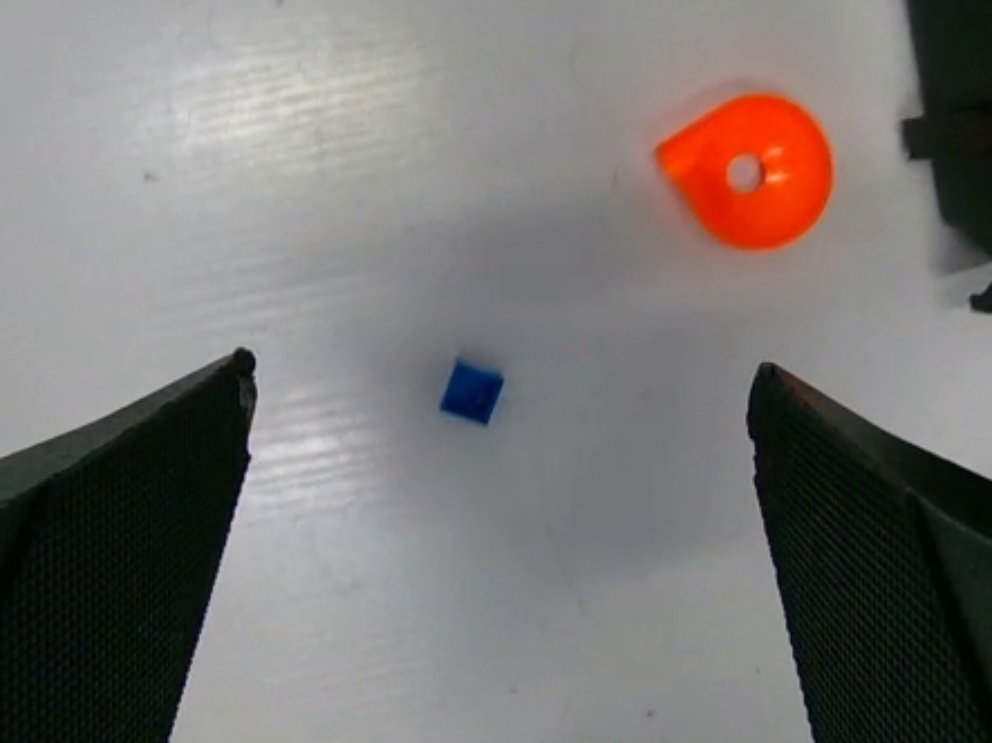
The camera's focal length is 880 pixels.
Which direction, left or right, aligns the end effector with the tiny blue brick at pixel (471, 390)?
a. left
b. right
a.
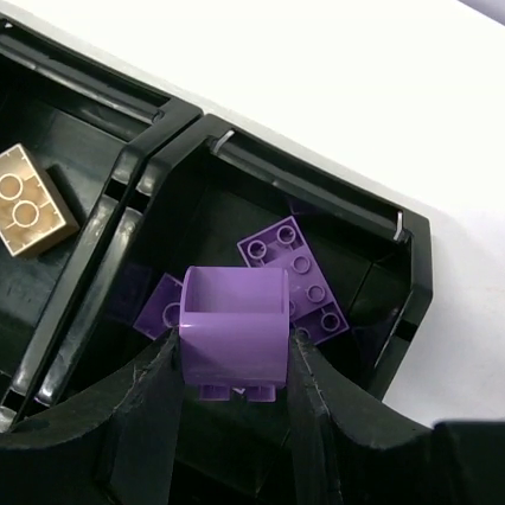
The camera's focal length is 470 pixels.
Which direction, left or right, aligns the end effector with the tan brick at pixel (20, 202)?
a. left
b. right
a.
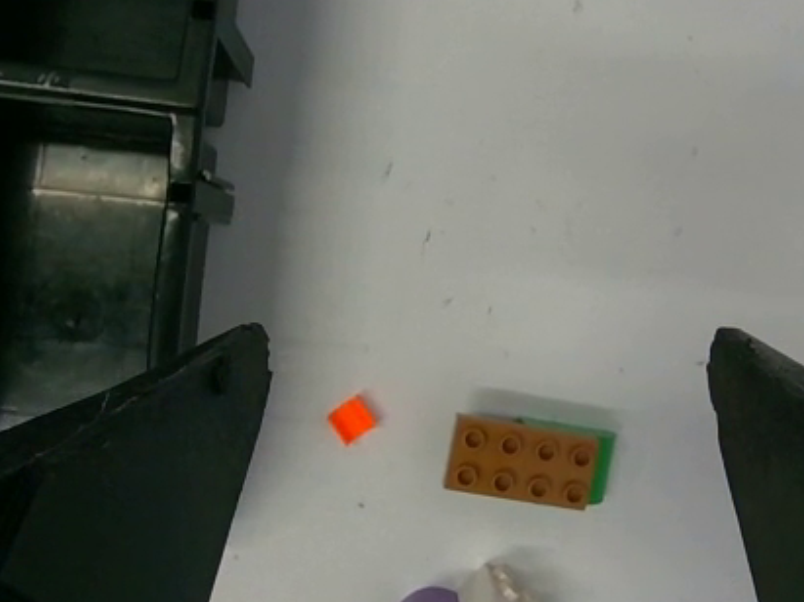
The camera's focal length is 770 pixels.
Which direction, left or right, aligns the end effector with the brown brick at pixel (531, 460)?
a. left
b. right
b.
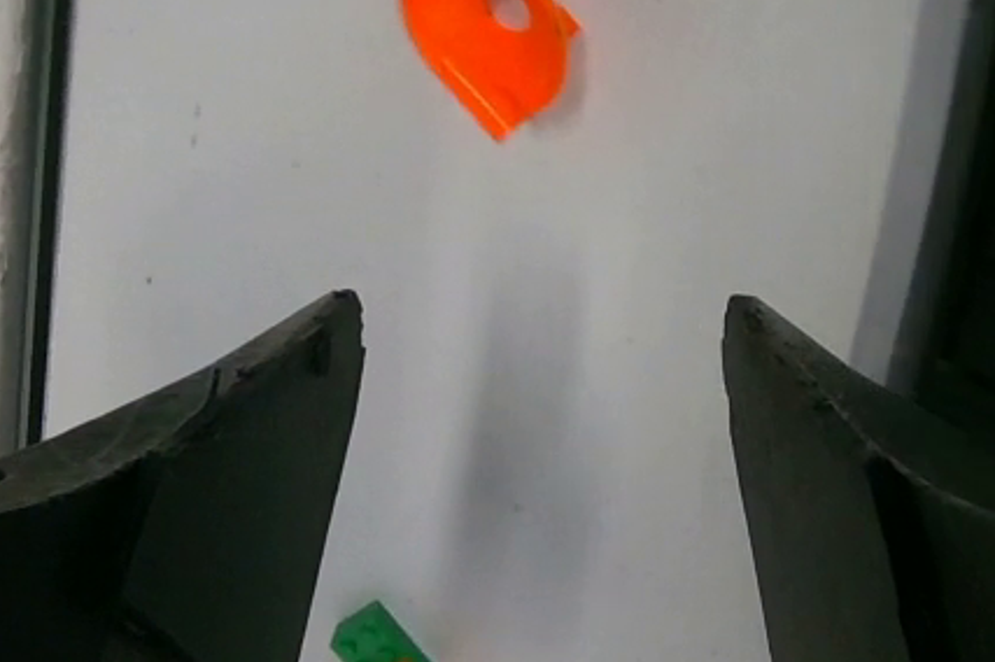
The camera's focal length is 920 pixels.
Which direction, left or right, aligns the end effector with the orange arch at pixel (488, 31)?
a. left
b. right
a.
